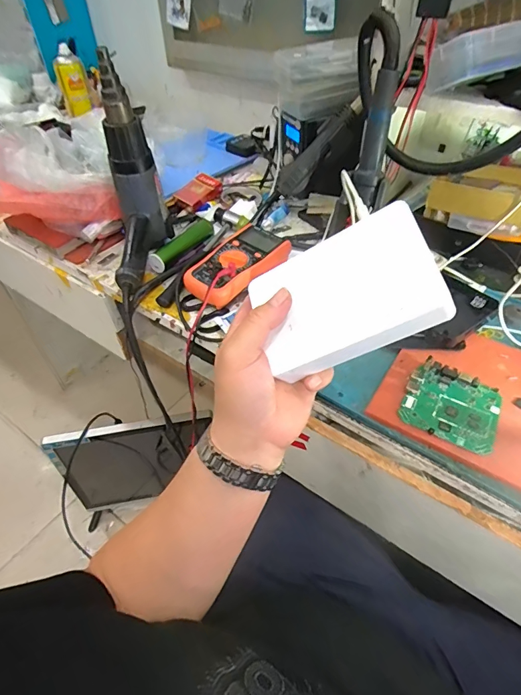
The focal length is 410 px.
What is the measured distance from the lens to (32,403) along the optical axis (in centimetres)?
165.0

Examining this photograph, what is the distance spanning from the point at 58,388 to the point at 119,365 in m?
0.255

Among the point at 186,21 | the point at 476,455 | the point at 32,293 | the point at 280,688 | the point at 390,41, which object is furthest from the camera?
the point at 186,21

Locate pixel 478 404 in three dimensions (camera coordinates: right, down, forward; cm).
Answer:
(25.4, 6.6, 47.2)

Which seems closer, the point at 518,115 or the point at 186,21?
the point at 518,115

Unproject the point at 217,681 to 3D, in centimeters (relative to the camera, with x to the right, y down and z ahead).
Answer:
(-2.7, 20.5, 25.0)

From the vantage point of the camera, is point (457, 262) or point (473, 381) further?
point (457, 262)

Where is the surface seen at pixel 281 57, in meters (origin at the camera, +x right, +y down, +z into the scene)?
(0.037, -0.510, 0.716)

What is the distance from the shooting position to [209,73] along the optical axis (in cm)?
112.9

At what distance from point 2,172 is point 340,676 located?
831 mm

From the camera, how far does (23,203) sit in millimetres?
671

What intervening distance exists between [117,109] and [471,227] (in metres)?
0.575

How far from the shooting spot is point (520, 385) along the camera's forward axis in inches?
19.39

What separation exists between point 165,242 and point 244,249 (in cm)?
16.6

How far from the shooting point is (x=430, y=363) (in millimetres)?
510

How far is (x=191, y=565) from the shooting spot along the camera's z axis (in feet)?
1.129

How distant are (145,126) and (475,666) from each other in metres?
1.225

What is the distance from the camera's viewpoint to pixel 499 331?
56.0cm

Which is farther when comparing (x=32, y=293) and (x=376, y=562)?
(x=32, y=293)

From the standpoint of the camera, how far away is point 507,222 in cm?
61.5

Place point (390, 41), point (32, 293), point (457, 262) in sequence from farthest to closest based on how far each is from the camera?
1. point (32, 293)
2. point (457, 262)
3. point (390, 41)

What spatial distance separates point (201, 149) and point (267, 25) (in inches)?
13.27

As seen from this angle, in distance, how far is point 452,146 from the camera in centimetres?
80.6
